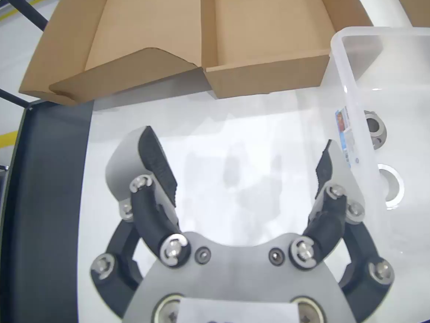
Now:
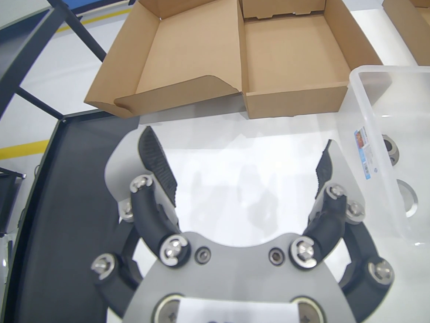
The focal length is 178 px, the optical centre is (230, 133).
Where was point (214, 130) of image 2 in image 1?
[179, 113]
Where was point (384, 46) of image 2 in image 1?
[377, 5]
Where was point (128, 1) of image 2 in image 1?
out of view
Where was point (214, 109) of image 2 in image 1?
[179, 88]
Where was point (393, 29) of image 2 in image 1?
out of view
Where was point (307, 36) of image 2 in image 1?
out of view
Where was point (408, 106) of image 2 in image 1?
[401, 76]
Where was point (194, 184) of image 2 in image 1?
hidden
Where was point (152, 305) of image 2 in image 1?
on the gripper
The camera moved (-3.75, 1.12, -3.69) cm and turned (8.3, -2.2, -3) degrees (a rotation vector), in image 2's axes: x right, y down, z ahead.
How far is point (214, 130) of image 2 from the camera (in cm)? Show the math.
Match in image 1: (179, 113)
Lens distortion: small
With the camera's turn undone = (179, 113) rotated by (-8.3, 2.2, 3) degrees = (187, 137)
Parallax in x = 187 - 214 = -27 px
Pixels from centre = 187 - 230 = -43 px
Depth = (focal length * move right - pixels from centre * move ahead) / parallax = (178 * (-3.75) - (-43) * (-3.69)) / (-27) = (-667.5 - 158.67) / (-27) = -826.17 / (-27) = 30.6 cm
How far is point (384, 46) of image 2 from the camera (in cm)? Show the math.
Match in image 1: (377, 5)
Lens distortion: too large to triangulate
Estimated depth ~ 34.7 cm
